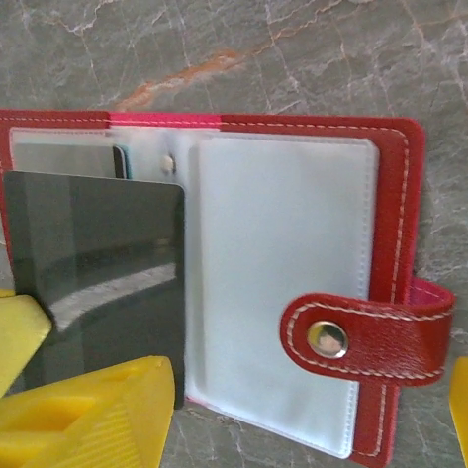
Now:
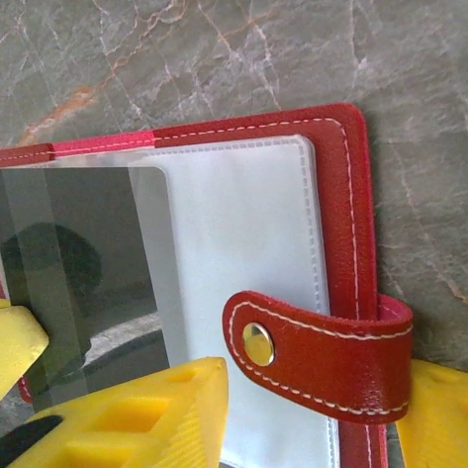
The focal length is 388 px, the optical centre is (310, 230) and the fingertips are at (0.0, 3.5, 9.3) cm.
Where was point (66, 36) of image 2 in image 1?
out of view
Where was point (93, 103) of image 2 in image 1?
[239, 69]
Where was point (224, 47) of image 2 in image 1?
[416, 36]
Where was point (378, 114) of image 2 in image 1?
out of view
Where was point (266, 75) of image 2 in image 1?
[459, 70]
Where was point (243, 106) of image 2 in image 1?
[426, 95]
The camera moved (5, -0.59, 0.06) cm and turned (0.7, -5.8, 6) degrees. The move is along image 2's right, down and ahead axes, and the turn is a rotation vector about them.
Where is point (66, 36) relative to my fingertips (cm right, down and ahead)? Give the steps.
Same point in image 1: out of view, so can't triangulate
Estimated depth: about 11.1 cm
Right of the camera = (x - centre x) * depth / focal length = (66 - 310) * 11.1 / 388 = -7.0 cm
Down from the camera = (y - centre y) * depth / focal length = (36 - 230) * 11.1 / 388 = -5.5 cm
From the fingertips = (right, down, depth) - fingertips = (-7.0, -5.5, 11.1) - (0.0, 3.5, 9.3) = (-7.0, -9.0, 1.8) cm
Between the fingers? no
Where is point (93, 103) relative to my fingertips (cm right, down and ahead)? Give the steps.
Same point in image 1: (239, 69)
Lens distortion: small
With the camera's turn undone = (239, 69) rotated by (-0.7, 5.8, -6) degrees = (263, 83)
Shift in x = 263 - 93 = 170 px
Pixels from centre = 263 - 310 = -47 px
Depth = (focal length * move right - pixels from centre * move ahead) / shift = (388 * 5 - (-47) * 0.06) / 170 = (1940 - (-2.82)) / 170 = 1942.82 / 170 = 11.4 cm
Right of the camera = (x - centre x) * depth / focal length = (93 - 310) * 11.4 / 388 = -6.4 cm
Down from the camera = (y - centre y) * depth / focal length = (103 - 230) * 11.4 / 388 = -3.7 cm
From the fingertips = (right, down, depth) - fingertips = (-6.4, -3.7, 11.4) - (0.0, 3.5, 9.3) = (-6.4, -7.2, 2.1) cm
Between the fingers? no
